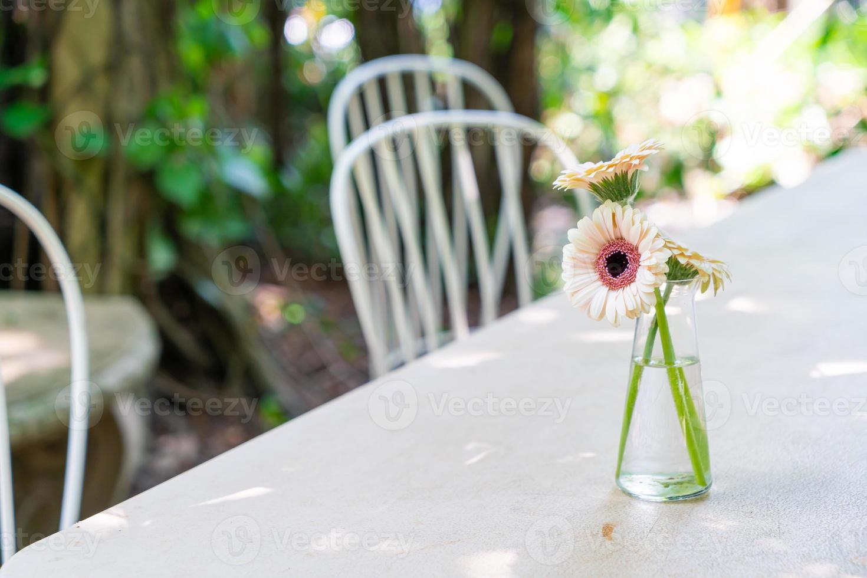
**Hey, how wide's the gerbera daisy at pixel <614, 263>?
1. 46 mm
2. 85 mm**
2

**I need the width of the second white chair at pixel <429, 212>.
1. 199 mm
2. 285 mm
3. 409 mm
4. 139 mm**
3

**What's the overall length of the clear glass vase at pixel <665, 403>?
1. 172 mm
2. 376 mm**
1

